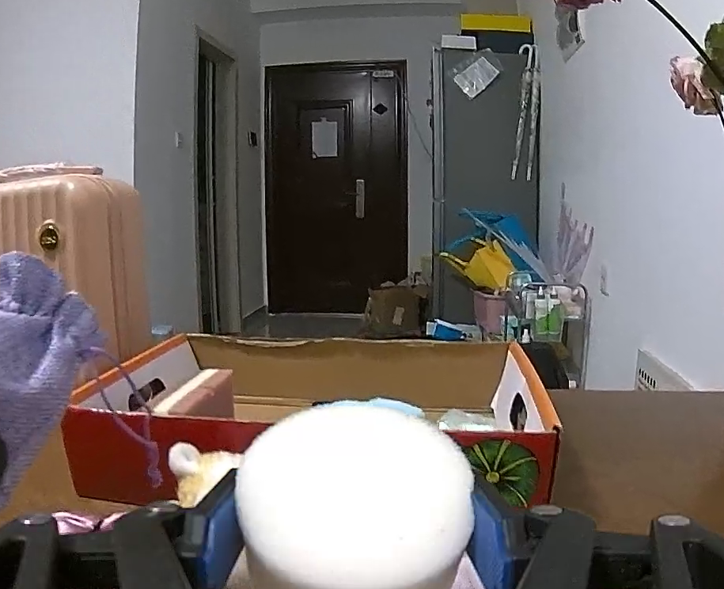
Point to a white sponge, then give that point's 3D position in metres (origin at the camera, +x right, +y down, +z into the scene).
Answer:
[354,525], at (-0.001, 0.045, 0.110)

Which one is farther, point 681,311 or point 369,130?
point 369,130

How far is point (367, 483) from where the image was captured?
0.392ft

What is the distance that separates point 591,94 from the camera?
193.6 cm

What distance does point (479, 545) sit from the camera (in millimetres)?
113

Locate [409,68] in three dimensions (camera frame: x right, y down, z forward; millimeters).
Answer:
(390, -1868, 4610)

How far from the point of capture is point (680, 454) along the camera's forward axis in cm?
43.9

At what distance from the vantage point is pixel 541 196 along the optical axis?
9.492ft

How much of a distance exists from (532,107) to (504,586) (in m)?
3.115

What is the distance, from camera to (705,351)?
107.6cm

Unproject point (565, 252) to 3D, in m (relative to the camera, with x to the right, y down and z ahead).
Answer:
(0.842, -0.185, 2.348)

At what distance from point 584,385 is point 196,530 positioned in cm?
207.4

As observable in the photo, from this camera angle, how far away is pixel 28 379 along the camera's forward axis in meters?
0.183

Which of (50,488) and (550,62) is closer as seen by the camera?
(50,488)

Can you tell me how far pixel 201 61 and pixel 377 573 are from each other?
4040mm

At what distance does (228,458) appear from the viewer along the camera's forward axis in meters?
0.224

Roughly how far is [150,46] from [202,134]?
3.402 feet

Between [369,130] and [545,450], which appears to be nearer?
[545,450]
